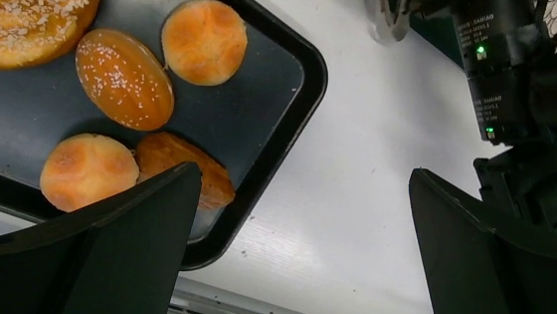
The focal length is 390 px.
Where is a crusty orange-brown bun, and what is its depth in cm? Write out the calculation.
Pixel: (204, 38)
Edges: (162, 42), (247, 42)
Apparent size = 247 - 162 = 85 px
True size ≈ 6.5 cm
Depth = focal length × true size / apparent size = 390 × 6.5 / 85 = 29.8 cm
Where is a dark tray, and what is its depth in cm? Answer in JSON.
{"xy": [246, 121], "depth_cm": 36.7}
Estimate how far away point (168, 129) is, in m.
0.342
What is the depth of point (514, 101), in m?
0.266
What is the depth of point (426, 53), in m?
0.425
